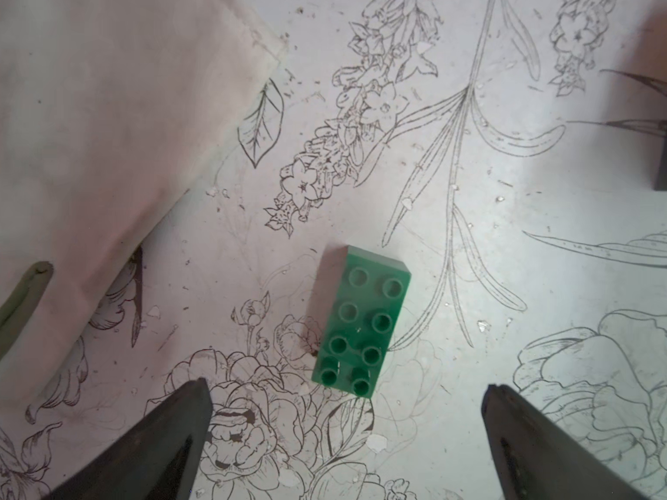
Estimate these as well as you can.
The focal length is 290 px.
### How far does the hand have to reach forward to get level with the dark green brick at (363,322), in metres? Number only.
0.043

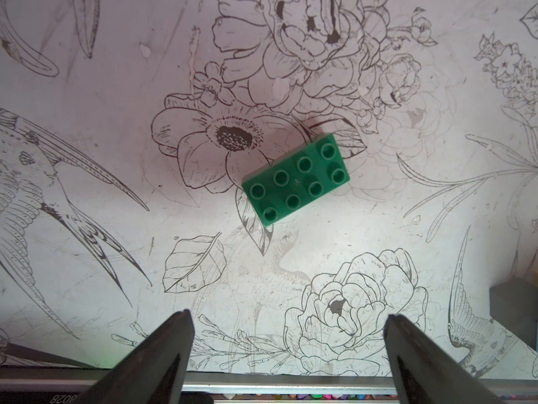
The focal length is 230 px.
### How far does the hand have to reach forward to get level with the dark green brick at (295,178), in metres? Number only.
0.068

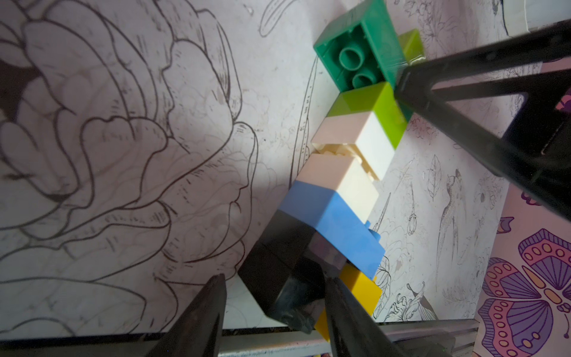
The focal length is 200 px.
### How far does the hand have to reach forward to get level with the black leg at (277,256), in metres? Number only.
0.007

